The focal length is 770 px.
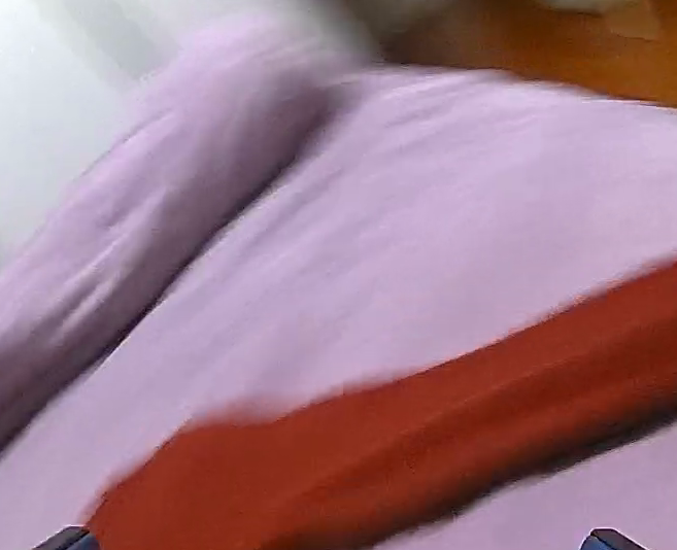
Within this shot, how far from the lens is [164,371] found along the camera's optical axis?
0.794 m

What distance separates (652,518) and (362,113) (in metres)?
0.814

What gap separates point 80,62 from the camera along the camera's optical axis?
84.51 inches

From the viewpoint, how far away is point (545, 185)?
0.531 metres

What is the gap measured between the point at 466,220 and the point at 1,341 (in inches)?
26.90

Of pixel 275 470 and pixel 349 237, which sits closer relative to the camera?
pixel 275 470

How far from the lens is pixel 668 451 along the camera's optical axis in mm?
286

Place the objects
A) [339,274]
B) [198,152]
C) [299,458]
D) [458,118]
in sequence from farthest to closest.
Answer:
[198,152] > [458,118] > [339,274] > [299,458]

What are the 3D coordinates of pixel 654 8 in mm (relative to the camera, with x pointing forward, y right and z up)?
(1988, 899, 785)

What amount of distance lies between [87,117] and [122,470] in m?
1.747

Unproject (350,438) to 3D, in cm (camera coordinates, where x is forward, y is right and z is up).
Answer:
(44.7, 0.7, -9.6)

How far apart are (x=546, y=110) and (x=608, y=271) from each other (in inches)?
11.38

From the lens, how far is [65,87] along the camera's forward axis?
2158 millimetres

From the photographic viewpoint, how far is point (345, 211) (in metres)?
0.767

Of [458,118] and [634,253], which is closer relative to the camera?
[634,253]

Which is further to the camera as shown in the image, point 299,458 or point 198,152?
point 198,152

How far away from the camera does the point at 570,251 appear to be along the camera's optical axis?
0.450 meters

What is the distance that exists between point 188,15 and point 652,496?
2168 mm

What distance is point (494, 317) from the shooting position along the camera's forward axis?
451mm

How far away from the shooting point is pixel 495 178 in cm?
59.1

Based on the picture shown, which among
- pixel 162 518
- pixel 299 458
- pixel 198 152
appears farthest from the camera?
pixel 198 152

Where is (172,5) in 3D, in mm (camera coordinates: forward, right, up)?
(2161, -489, 811)

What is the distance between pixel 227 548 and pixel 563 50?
2.113m
